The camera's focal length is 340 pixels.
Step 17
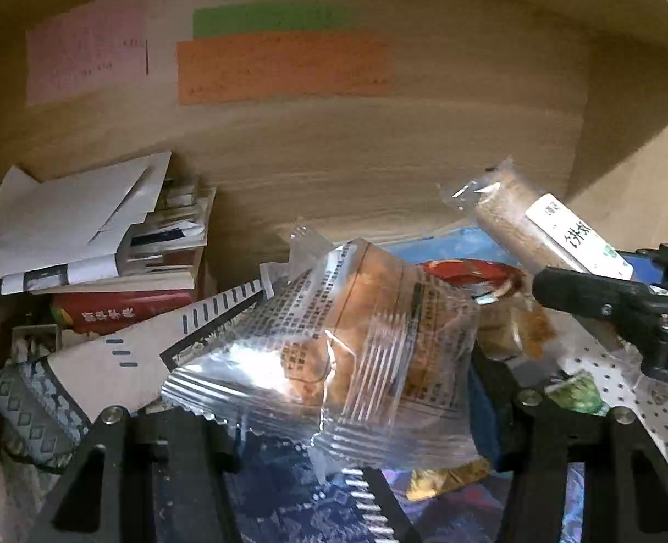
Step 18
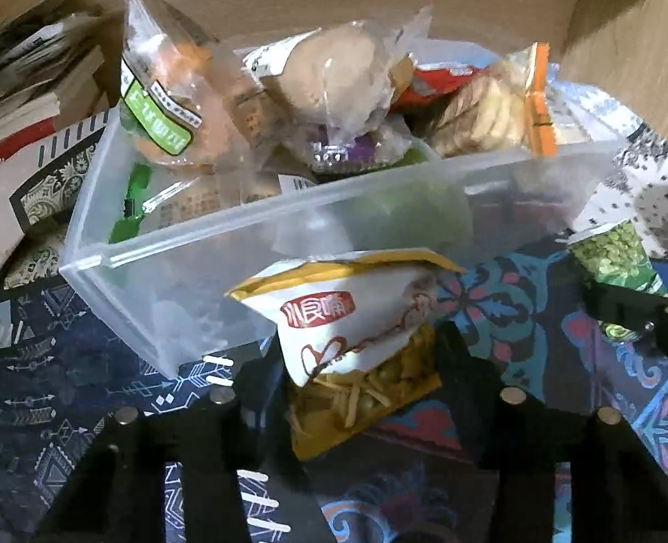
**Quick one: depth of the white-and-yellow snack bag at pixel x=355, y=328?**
That's 9.1 cm.

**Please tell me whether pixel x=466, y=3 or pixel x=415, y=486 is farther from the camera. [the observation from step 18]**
That would be pixel x=466, y=3.

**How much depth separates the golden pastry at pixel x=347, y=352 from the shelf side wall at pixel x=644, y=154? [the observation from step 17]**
Approximately 19.6 cm.

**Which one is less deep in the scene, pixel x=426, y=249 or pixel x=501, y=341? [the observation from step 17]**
Going with pixel x=501, y=341.

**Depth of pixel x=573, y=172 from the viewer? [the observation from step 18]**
Close to 12.4 cm.

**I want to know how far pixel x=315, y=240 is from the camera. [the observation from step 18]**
It's about 9.6 cm away.

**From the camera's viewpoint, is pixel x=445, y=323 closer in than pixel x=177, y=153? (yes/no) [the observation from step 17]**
Yes

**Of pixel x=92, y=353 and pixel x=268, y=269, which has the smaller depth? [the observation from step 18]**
Pixel x=268, y=269, it seems.

